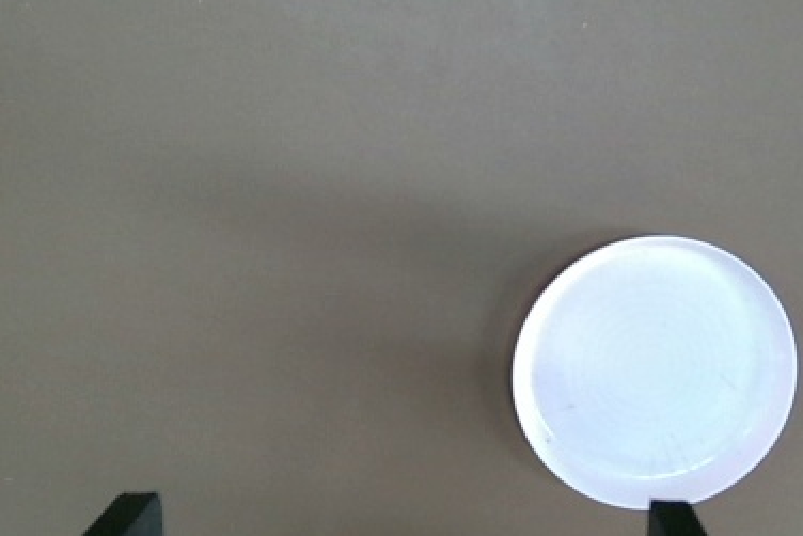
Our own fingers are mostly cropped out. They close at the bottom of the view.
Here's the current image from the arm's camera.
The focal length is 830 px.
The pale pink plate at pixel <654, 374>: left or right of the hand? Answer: right
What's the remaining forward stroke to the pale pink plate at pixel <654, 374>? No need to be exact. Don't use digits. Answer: three hundred seventy-six millimetres
